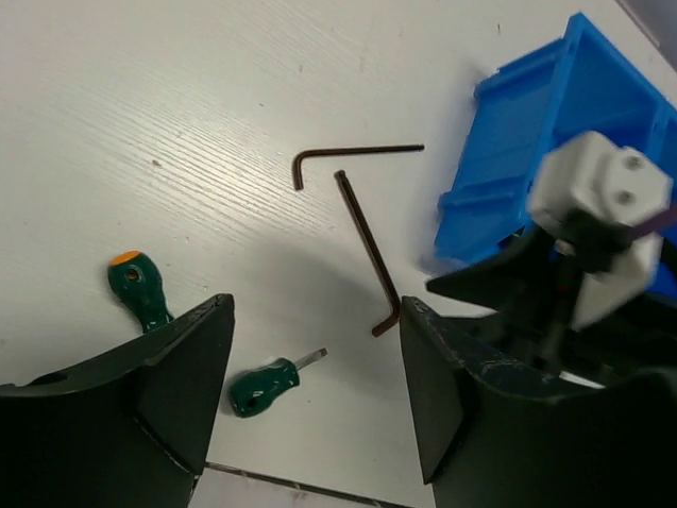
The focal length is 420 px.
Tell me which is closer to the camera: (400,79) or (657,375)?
(657,375)

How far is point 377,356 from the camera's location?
413 millimetres

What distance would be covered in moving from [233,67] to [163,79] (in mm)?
58

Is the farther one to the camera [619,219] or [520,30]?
[520,30]

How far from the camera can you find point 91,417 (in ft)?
0.206

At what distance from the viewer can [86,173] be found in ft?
0.988

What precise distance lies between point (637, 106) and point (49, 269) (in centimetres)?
56.2

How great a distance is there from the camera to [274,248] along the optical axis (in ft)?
1.198

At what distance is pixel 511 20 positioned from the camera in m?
0.487

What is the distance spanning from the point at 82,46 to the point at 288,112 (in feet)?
0.528

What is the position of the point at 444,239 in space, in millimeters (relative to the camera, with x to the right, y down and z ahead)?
(107, -15, 424)

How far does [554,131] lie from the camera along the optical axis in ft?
1.683

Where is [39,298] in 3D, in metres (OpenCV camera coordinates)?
(-0.212, 0.031, 0.289)

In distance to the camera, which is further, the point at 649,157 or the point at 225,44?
the point at 649,157

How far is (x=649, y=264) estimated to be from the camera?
16.2 centimetres

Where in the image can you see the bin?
(551, 137)

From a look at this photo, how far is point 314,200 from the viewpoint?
381 millimetres

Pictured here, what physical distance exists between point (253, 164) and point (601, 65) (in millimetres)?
346
